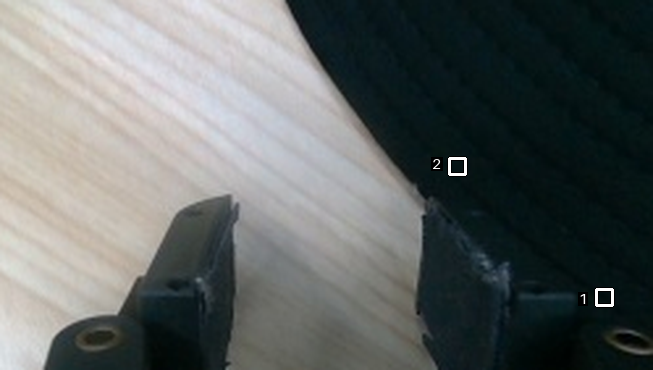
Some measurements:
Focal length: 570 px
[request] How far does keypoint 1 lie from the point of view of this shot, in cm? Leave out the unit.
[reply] 11.0
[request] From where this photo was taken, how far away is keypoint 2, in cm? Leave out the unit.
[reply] 11.8
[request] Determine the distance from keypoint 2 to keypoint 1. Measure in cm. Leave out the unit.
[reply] 3.6
